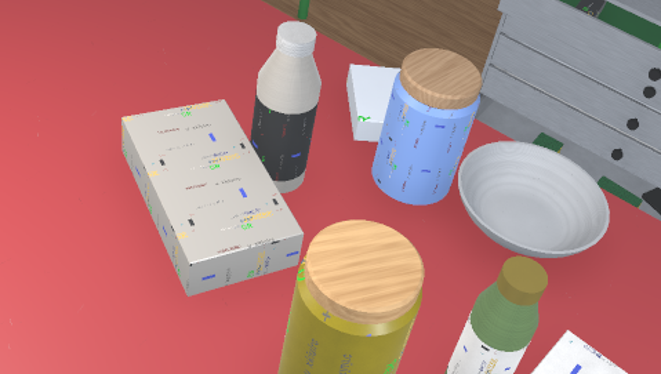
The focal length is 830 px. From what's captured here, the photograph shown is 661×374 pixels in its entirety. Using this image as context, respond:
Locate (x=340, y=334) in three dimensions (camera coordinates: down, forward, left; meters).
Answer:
(0.084, 0.476, -0.006)

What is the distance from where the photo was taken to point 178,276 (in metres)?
0.648

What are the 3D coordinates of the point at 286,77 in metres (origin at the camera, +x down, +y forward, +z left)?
(-0.085, 0.648, 0.034)

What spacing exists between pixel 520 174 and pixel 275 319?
286 millimetres

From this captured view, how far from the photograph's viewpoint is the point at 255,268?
650 millimetres

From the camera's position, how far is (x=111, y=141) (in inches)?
29.25

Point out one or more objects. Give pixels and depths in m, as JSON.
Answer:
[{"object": "jar", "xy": [347, 330], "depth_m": 0.474}]

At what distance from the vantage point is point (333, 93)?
0.841 metres

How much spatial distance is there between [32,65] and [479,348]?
1.655 feet

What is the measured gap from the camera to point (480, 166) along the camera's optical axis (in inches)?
30.01

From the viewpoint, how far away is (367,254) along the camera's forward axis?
1.610 feet

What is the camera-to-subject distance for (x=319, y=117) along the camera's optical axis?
0.810 m

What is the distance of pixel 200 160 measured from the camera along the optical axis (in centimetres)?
68.6
